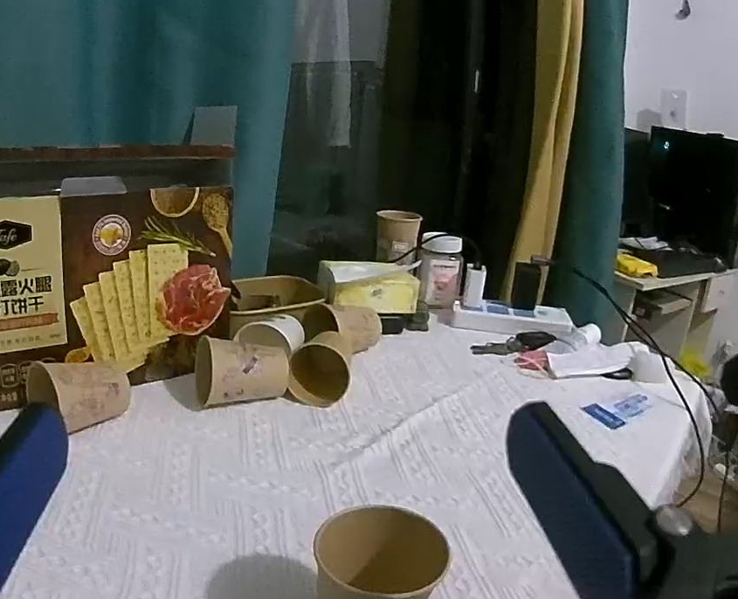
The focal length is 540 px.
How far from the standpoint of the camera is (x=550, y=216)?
126.7 centimetres

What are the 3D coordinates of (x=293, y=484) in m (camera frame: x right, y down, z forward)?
(-0.062, 0.161, 0.443)

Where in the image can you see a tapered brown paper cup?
(380,582)

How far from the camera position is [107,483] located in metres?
0.394

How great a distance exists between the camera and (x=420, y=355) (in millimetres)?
727

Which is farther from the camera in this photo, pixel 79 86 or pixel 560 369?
pixel 560 369

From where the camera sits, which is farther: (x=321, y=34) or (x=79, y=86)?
(x=321, y=34)

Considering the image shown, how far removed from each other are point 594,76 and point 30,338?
1279mm

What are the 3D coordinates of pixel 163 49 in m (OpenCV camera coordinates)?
(-0.247, -0.309, 0.574)

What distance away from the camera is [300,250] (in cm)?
141.5

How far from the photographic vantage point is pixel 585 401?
62.7 cm

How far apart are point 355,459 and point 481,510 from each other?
5.03 inches

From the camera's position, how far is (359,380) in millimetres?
643

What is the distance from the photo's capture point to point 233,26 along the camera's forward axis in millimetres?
591

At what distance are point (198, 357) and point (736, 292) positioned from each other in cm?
217.4

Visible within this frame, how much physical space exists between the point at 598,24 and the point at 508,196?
50.4 centimetres

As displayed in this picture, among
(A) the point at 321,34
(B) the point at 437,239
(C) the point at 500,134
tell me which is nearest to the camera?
(B) the point at 437,239

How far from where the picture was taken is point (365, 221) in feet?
5.153
